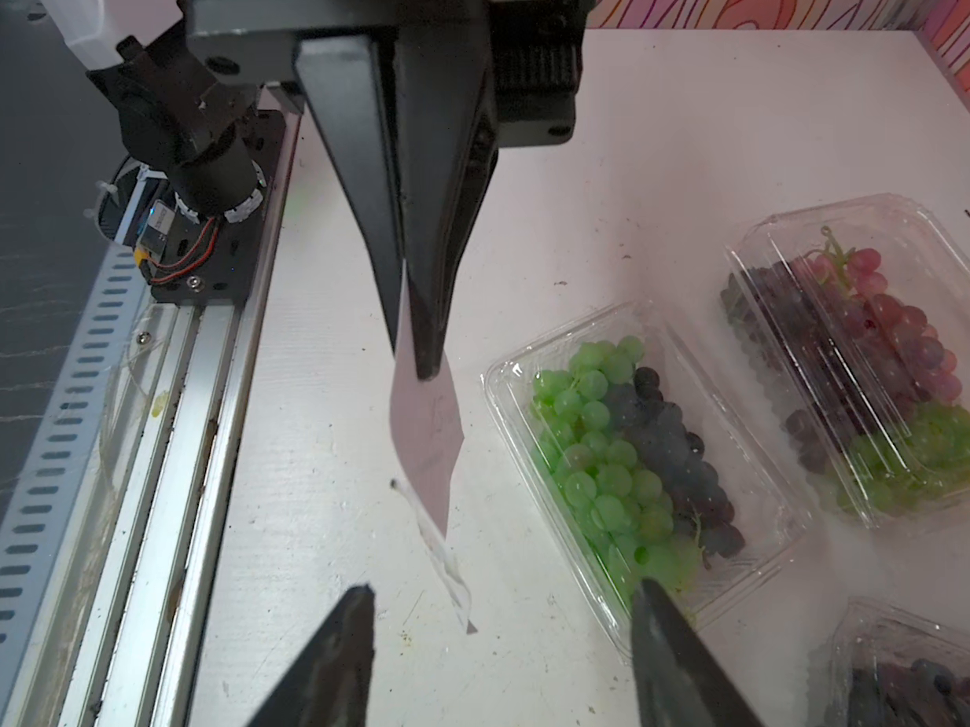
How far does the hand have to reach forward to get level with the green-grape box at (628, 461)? About 7.2 inches, forward only.
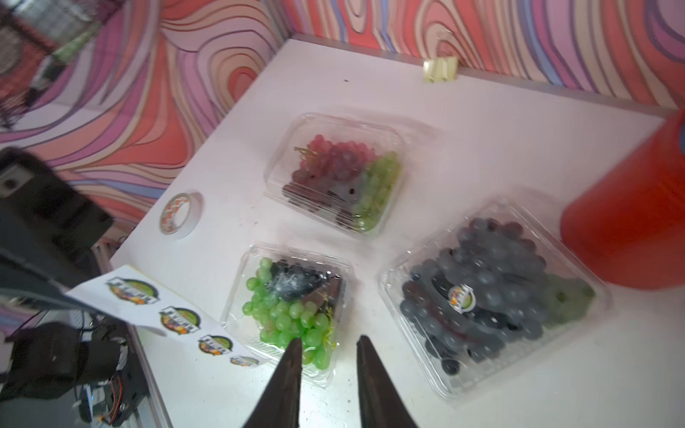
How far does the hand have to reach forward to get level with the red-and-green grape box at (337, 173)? About 11.2 inches, forward only.
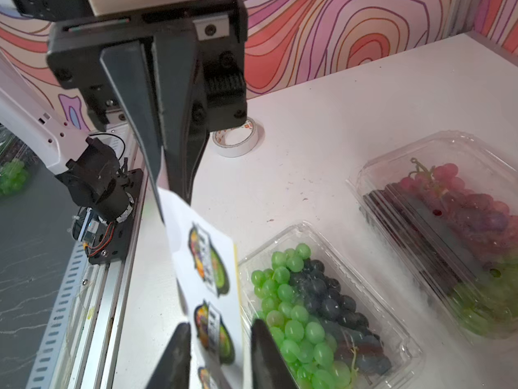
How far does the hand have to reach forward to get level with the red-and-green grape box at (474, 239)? About 6.7 inches, forward only.
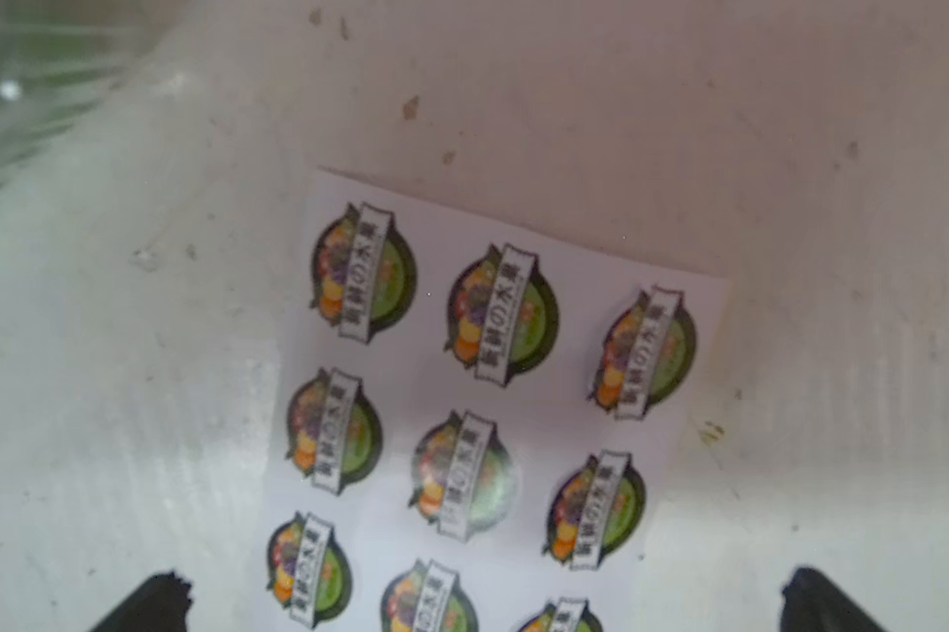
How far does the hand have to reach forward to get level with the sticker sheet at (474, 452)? About 1.3 inches, forward only.
